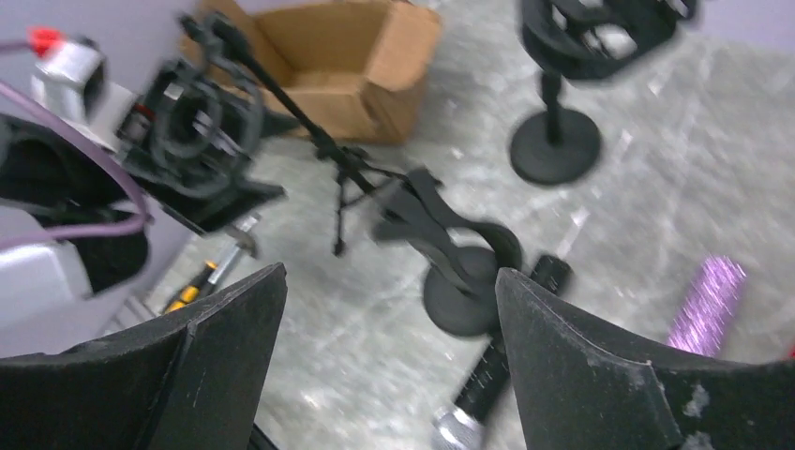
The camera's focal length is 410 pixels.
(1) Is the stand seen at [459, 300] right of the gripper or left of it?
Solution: Right
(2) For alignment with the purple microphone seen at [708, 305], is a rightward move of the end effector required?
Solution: Yes
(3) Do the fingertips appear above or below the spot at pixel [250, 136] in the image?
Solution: Below
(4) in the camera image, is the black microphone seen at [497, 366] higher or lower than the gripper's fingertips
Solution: Lower
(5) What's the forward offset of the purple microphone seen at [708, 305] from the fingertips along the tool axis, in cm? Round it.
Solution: 10 cm
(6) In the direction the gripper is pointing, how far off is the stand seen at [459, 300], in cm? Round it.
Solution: 15 cm
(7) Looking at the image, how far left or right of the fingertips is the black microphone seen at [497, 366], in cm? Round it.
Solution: Right 10 cm
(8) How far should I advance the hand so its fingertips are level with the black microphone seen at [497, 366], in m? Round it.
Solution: 0.07 m
